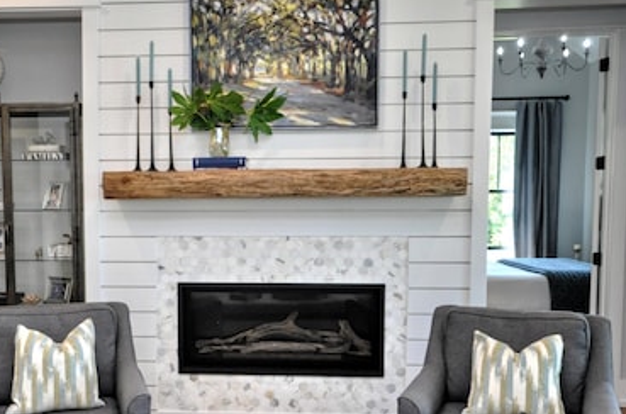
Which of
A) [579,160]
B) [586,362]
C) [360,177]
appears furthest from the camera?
[579,160]

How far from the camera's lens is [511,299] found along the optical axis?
5.31 m

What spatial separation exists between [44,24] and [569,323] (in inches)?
138

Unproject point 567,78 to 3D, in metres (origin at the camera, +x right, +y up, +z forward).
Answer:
(3.04, 1.53, 8.10)

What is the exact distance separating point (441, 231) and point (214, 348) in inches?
58.4

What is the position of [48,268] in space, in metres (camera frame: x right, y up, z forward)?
(-1.70, -0.40, 3.90)

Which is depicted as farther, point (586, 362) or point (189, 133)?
point (189, 133)

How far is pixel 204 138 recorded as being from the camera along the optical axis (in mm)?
3638

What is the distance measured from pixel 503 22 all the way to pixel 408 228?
1.58 meters

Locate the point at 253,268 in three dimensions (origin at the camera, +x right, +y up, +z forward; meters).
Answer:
(-0.35, -0.36, 3.66)

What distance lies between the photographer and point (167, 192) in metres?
3.41

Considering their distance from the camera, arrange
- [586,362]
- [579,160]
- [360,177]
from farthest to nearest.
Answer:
[579,160] > [360,177] > [586,362]

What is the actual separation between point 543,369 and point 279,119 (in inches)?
73.6

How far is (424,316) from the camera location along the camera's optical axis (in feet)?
12.1

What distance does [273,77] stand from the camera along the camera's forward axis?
3.62 m

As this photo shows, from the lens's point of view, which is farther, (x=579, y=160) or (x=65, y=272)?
(x=579, y=160)

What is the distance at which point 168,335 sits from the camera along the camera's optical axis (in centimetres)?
364

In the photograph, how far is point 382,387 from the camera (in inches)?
144

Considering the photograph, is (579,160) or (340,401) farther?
(579,160)

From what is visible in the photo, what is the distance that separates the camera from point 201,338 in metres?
3.68

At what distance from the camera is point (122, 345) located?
9.41ft

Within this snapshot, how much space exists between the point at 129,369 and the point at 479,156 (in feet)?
7.19

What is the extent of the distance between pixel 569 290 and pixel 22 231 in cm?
427
